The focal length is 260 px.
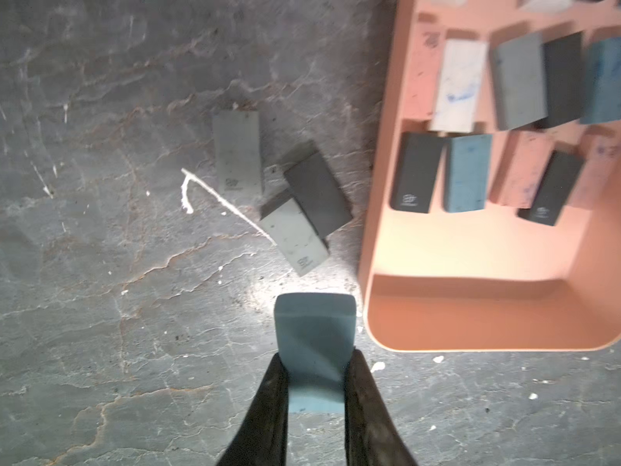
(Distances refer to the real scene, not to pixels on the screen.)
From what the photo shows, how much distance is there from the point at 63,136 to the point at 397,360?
25.7cm

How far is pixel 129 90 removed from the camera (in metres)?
0.138

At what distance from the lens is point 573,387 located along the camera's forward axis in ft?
0.778

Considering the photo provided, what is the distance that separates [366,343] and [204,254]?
133 millimetres

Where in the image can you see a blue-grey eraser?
(313, 322)

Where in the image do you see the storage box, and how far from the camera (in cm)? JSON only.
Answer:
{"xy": [470, 327], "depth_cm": 16.9}

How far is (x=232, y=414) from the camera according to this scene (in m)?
0.211

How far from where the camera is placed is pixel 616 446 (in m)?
0.269

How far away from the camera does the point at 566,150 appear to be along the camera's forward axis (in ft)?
0.536

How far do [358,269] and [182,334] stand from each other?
0.128 m

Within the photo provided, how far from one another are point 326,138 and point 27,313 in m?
0.215

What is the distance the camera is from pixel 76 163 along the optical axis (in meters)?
0.147

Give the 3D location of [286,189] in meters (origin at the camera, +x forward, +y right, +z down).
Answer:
(0.161, -0.014, -0.025)

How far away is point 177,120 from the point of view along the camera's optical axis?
145 millimetres

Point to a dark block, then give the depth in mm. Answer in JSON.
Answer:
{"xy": [317, 193], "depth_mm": 155}

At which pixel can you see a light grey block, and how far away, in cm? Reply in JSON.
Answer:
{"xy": [295, 236], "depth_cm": 16.1}

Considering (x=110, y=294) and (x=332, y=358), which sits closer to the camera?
(x=332, y=358)

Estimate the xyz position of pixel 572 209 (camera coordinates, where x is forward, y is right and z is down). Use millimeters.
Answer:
(179, 187, -16)

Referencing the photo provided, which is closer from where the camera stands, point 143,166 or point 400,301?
point 143,166

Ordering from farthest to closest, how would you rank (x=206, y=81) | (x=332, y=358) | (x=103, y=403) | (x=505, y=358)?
(x=505, y=358) > (x=103, y=403) > (x=206, y=81) > (x=332, y=358)

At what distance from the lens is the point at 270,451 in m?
0.064
